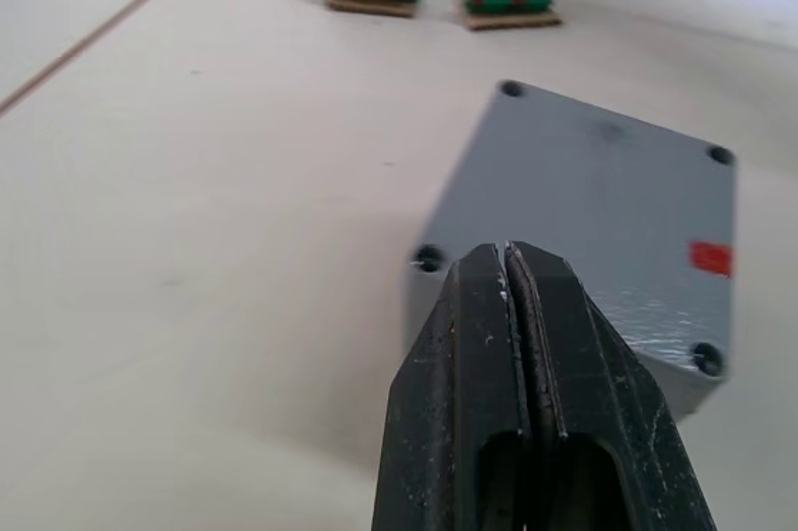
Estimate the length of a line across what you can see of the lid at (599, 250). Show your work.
Real size ≈ 7.1 cm
Opposite edges: (434, 208), (731, 285)
Apparent size = sqrt((731 - 434)^2 + (285 - 208)^2) = 307 px
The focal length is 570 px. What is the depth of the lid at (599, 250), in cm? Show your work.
Depth = focal length * real size / apparent size = 570 * 7.1 / 307 = 13.2 cm
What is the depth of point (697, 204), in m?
0.145
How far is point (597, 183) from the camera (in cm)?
14.5
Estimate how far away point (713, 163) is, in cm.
15.5
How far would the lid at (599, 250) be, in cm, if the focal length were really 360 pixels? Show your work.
Depth = focal length * real size / apparent size = 360 * 7.1 / 307 = 8.3 cm
